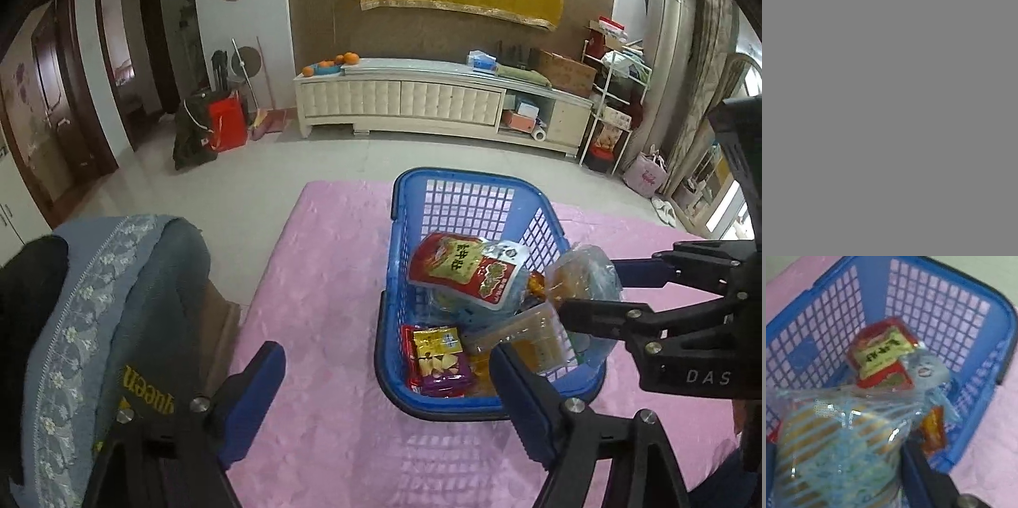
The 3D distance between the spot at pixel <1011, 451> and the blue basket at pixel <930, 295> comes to 195mm.
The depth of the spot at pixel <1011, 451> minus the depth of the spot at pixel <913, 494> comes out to 213mm.
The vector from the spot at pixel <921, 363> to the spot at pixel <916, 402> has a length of 121mm.
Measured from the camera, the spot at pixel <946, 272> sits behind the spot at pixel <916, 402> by 132mm.
